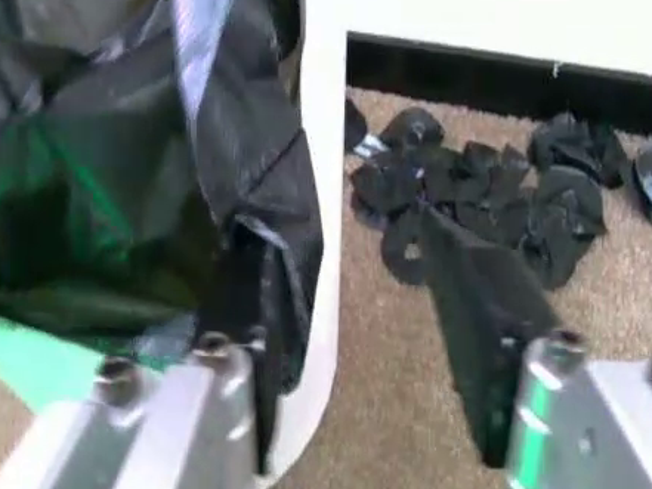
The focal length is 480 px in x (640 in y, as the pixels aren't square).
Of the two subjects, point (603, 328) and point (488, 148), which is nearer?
point (603, 328)

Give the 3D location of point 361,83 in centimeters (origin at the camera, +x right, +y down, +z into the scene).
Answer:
(3.9, -13.7, 54.7)

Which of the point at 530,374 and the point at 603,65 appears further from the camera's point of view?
the point at 603,65

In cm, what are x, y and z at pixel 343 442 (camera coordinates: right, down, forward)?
(1.2, 10.6, 34.4)

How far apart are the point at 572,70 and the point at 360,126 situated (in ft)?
0.681

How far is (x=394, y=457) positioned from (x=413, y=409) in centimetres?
3.1

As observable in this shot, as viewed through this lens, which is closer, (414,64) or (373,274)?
(373,274)

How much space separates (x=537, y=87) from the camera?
485 mm

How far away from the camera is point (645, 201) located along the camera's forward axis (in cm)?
43.2

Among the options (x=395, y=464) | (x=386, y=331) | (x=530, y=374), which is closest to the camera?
(x=530, y=374)

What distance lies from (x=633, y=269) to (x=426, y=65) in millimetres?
240

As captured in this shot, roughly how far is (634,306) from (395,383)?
19.7cm

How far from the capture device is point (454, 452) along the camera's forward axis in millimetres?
338

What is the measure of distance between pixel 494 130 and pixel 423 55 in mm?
93

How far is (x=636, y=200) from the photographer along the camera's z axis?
441mm

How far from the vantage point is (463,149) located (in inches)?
19.17

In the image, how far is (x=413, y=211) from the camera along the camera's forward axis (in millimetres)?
446

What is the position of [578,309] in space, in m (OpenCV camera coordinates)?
(0.199, 0.039, 0.389)

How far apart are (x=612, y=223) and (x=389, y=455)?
0.257 metres

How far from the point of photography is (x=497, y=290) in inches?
4.00

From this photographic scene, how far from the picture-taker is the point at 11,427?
362 mm

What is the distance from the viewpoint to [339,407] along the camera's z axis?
14.11 inches

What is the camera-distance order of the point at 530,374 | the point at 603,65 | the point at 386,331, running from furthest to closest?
the point at 603,65 > the point at 386,331 > the point at 530,374
